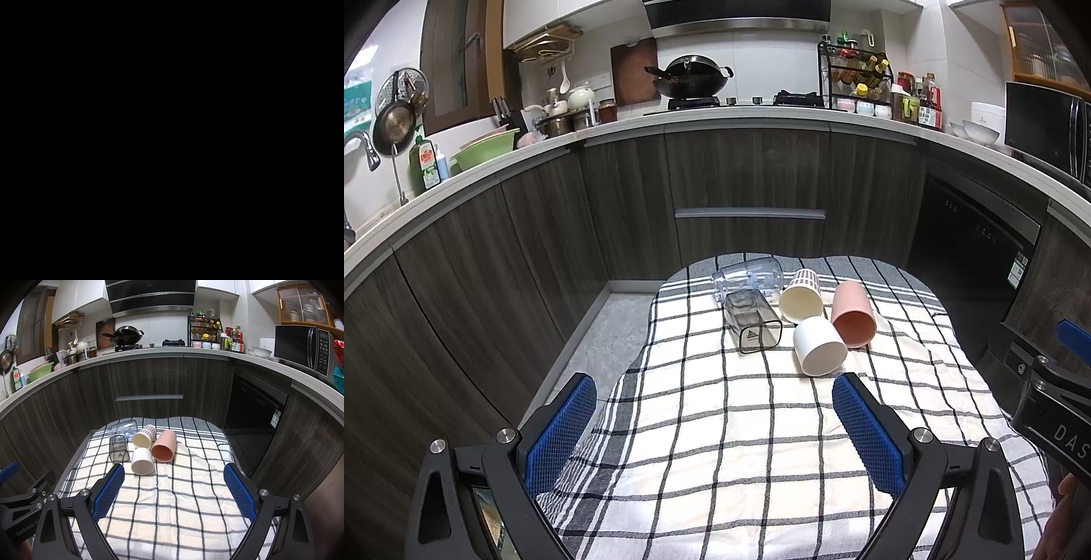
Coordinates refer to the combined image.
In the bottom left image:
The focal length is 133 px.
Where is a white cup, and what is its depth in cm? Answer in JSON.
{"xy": [142, 461], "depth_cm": 35.8}
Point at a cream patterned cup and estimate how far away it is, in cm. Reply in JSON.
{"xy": [143, 436], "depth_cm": 45.3}
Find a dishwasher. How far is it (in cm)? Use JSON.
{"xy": [253, 407], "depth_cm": 68.9}
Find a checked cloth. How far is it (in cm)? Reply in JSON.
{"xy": [172, 506], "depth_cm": 30.2}
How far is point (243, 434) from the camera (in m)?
0.85
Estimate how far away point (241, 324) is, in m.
0.85
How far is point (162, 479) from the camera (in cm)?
37.5
